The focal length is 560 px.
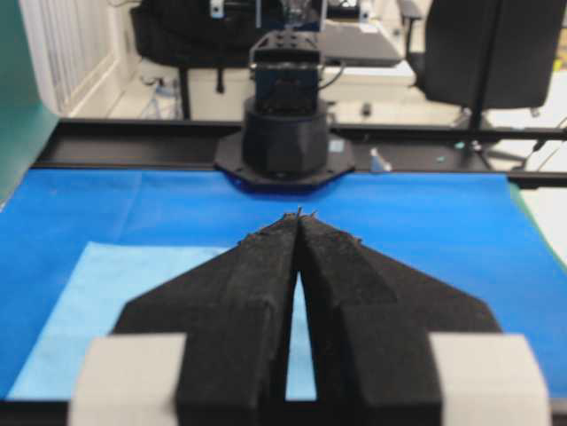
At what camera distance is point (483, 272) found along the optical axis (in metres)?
0.65

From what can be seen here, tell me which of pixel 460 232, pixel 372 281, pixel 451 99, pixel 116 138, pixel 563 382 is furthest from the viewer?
pixel 451 99

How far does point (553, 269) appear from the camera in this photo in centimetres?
65.9

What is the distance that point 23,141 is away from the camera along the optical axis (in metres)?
0.80

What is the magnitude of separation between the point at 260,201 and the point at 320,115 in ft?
0.48

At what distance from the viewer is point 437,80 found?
1808mm

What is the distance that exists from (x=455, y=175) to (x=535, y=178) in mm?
113

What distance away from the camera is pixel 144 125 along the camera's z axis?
944 mm

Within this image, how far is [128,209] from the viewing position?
76.5 centimetres

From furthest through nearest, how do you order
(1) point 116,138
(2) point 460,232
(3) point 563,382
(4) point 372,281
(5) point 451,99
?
1. (5) point 451,99
2. (1) point 116,138
3. (2) point 460,232
4. (3) point 563,382
5. (4) point 372,281

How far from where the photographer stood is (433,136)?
94.5 cm

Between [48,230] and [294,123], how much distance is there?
1.126 feet

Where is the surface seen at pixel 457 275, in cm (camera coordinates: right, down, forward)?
(21.2, 7.6, 64.8)

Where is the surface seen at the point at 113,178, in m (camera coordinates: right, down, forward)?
(-0.237, -0.046, 0.838)

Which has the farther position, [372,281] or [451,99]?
[451,99]

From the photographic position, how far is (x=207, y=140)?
0.93 metres

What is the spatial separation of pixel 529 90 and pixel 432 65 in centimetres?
33.0

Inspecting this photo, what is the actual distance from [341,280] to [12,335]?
1.778 ft

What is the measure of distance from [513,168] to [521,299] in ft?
1.14

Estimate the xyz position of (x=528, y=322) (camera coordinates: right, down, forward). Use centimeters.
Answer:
(26.3, 11.6, 57.9)

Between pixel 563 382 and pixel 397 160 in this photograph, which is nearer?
pixel 563 382

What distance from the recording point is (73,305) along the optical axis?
594mm

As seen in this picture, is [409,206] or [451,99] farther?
[451,99]
